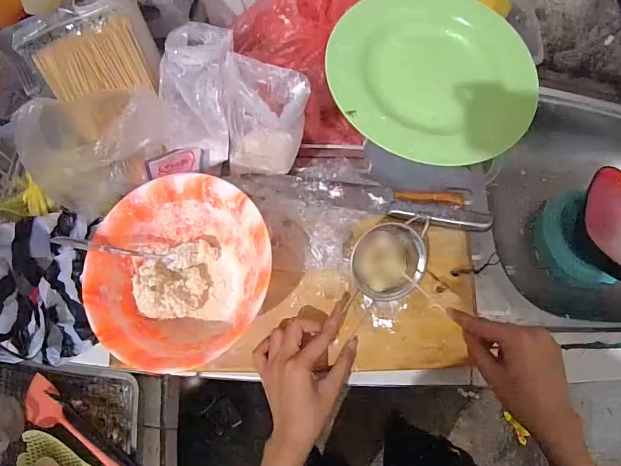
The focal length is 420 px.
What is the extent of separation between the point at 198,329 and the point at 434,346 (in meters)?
0.238

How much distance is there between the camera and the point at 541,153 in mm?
648

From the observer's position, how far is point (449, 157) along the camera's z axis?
0.339 meters

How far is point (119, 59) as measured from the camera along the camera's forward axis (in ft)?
1.286

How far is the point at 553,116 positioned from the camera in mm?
634

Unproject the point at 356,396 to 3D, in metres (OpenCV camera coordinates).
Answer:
(0.142, 0.513, 1.254)

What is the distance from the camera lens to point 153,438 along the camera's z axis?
0.622 meters

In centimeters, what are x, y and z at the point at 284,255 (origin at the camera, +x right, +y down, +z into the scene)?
(-2.6, 2.3, 43.4)

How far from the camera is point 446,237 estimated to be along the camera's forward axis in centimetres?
43.6

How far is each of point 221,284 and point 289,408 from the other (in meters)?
0.148

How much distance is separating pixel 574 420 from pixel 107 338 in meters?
0.414

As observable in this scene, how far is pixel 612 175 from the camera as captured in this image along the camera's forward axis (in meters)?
0.495

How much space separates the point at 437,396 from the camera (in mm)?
1205

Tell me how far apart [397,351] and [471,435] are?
0.974 m

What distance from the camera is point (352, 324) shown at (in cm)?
41.1

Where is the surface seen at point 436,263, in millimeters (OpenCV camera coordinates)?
(133, 31, 431)

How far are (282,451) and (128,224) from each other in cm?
26.5
